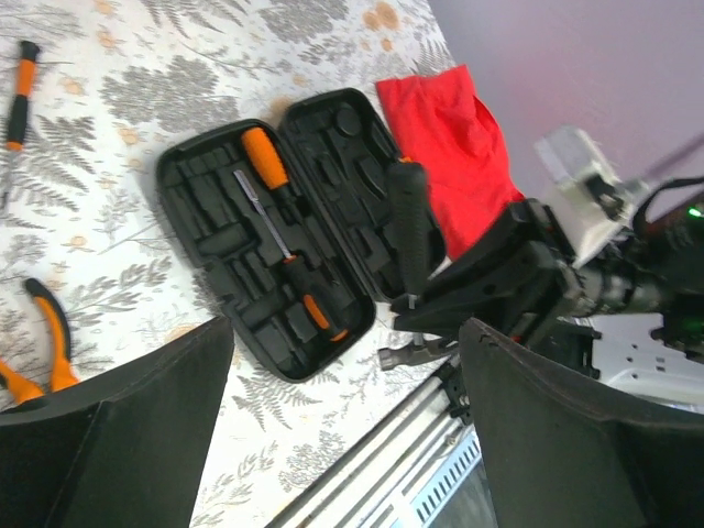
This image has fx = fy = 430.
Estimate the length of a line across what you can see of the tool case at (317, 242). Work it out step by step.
True size ≈ 25.3 cm
Endpoints: (244, 120), (369, 328)
Apparent size = √((369 - 244)² + (328 - 120)²) = 243 px
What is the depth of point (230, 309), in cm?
38.5
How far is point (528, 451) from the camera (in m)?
0.091
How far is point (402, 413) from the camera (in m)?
0.510
